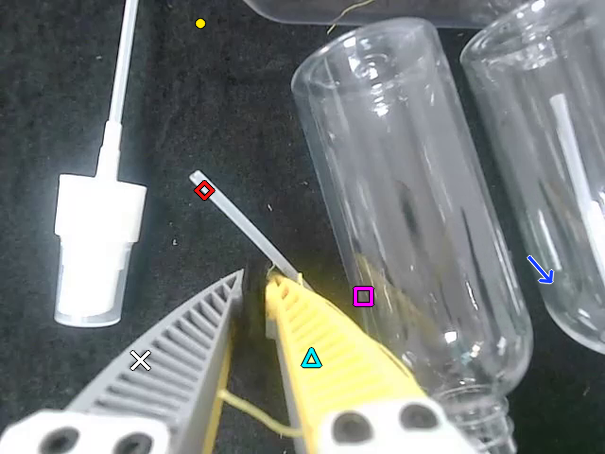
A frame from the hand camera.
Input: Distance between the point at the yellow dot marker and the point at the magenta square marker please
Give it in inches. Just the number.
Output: 4
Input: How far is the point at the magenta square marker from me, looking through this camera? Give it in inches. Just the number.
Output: 5
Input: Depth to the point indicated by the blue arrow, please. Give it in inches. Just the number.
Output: 5
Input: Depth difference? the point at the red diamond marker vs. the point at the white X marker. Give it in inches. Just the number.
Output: 2
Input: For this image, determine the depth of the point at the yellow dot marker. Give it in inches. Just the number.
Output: 6
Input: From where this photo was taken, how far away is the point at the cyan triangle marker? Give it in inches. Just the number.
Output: 4
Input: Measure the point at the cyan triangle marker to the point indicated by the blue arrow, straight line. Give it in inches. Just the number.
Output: 3
